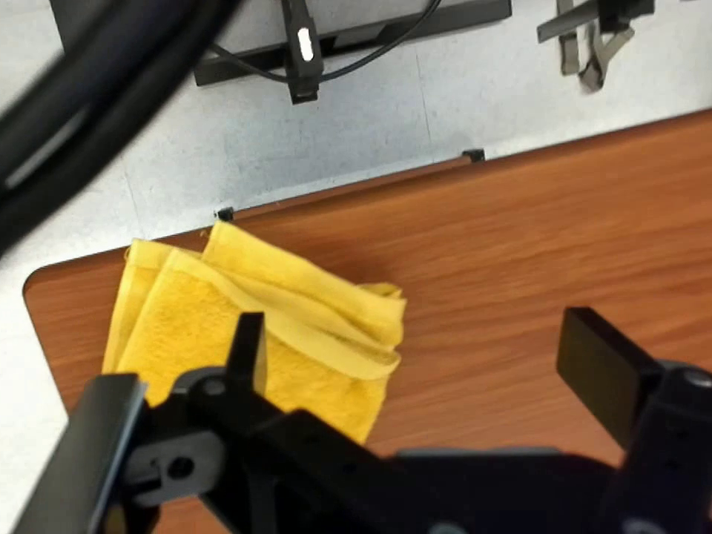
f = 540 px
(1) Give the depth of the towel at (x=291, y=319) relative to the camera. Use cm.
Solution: 32.9 cm
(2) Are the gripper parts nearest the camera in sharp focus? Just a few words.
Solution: No, they look blurry.
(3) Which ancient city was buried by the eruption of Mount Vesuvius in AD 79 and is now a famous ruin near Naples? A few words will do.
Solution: Pompeii
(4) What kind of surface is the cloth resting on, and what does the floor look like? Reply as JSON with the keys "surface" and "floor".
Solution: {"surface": "brown wood-grain tabletop", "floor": "pale grey or white"}
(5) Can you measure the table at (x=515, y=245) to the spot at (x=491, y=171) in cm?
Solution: 5.1 cm
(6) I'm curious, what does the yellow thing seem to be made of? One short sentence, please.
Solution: It seems to be made of a soft, fuzzy fabric like terry cloth.
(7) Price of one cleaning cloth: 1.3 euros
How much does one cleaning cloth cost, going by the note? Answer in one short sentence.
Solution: One cleaning cloth costs 1.3 euros.
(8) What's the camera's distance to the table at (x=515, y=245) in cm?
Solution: 36.5 cm
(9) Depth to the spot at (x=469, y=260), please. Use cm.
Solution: 36.4 cm
